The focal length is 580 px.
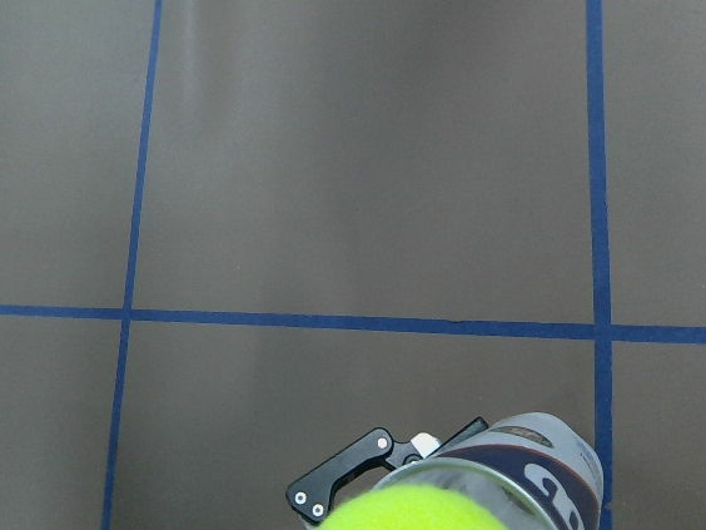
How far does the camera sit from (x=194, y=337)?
1.629ft

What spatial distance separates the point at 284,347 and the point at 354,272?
0.08 m

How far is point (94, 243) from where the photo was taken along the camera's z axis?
0.56 m

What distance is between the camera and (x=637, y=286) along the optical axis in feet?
1.17

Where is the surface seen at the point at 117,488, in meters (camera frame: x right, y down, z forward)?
(-0.207, 0.195, 0.511)

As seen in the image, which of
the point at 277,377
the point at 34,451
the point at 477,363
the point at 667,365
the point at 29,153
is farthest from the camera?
the point at 29,153

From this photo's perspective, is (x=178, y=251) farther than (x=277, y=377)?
Yes

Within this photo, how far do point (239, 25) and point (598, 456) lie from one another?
1.481 feet

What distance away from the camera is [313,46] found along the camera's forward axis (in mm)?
483

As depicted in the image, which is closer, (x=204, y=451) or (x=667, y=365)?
(x=667, y=365)

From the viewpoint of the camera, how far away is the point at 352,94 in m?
0.46

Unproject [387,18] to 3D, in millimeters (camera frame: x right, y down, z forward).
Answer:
(27, -196, 457)

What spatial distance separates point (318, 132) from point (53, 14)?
383 millimetres

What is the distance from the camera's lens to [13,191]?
2.050 feet

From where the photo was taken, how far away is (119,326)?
1.755 feet

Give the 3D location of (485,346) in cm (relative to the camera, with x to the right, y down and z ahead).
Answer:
(9.0, 5.5, 39.1)

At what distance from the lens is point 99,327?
54.5cm

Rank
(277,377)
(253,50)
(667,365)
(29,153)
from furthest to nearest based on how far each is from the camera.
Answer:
(29,153) → (253,50) → (277,377) → (667,365)

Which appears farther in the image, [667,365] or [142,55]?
[142,55]

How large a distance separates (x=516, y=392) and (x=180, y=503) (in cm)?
29.1

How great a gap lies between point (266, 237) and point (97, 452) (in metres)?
0.25

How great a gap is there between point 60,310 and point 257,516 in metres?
0.29

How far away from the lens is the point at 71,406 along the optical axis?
1.793 ft
